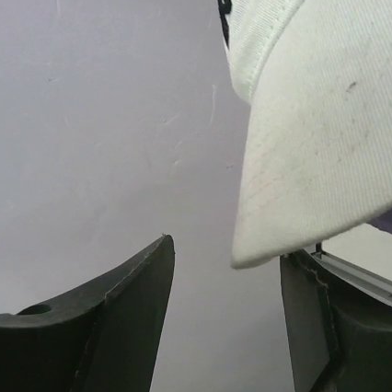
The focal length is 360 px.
fingertips to the white brim near 361,119 (millimeters) = 82
